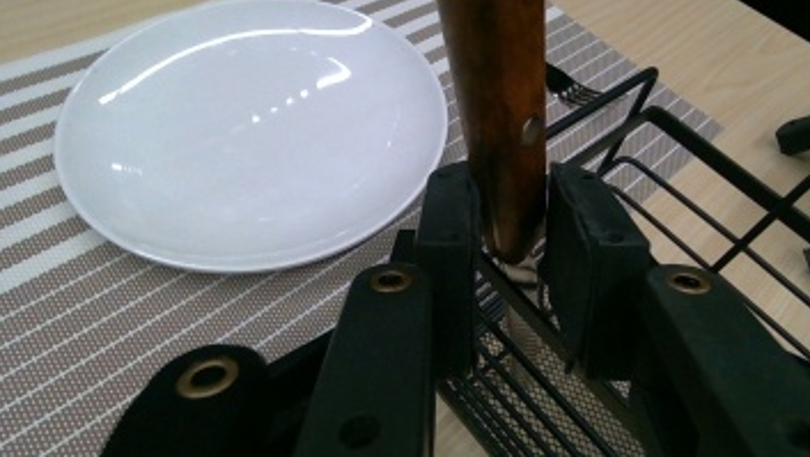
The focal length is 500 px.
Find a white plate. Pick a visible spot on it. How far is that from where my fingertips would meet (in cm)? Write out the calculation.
Where the fingertips would meet: pixel (512, 214), depth ≈ 11.4 cm
White plate: pixel (253, 127), depth ≈ 28.2 cm
Forward = object depth − fingertip depth = 28.2 − 11.4 = 16.8 cm
Right of the fingertips ≈ -13.3 cm
Down from the fingertips ≈ -3.8 cm
Total distance = √(forward² + right² + down²) = √(16.8² + (-13.3)² + (-3.8)²) = 21.8 cm
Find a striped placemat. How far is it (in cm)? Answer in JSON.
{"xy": [92, 313], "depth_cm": 21.5}
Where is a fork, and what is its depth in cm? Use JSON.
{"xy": [556, 81], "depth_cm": 34.5}
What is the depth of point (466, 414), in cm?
19.7
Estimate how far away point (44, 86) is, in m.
0.285
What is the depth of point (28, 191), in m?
0.245
